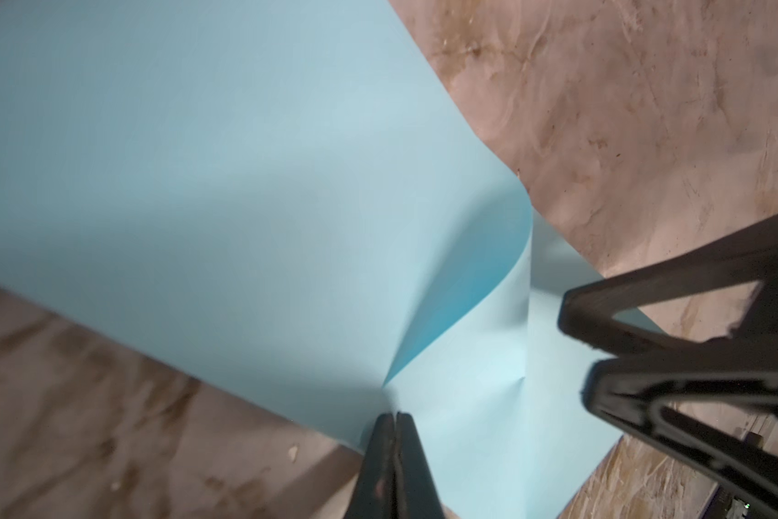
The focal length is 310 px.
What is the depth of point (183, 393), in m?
0.069
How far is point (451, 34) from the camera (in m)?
0.097
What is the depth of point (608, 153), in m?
0.148
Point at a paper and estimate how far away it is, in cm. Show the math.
Position in the image: (236, 188)
Opposite edges: (213, 384), (396, 18)
Apparent size = sqrt((396 - 213)^2 + (384 - 18)^2) = 409 px
Actual size: about 10.1 cm
Distance from the camera = focal length * actual size / apparent size = 310 * 10.1 / 409 = 7.7 cm
